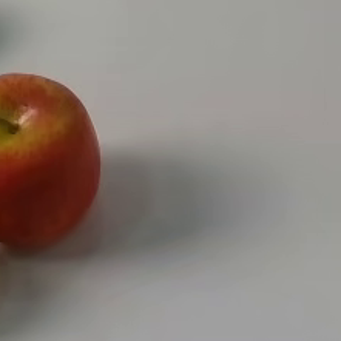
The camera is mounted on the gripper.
> How far from the camera would you say the point at 312,80 is?
Close to 551 mm.
> How far from the camera would you say the apple at pixel 17,156 is?
Close to 440 mm.
> How far from the camera would you say the point at 304,181 is?
Close to 499 mm.
> How far from the camera would you say the point at 50,44 is?
Close to 588 mm.
> How far from the camera would you say the point at 19,312 is?
Close to 455 mm.
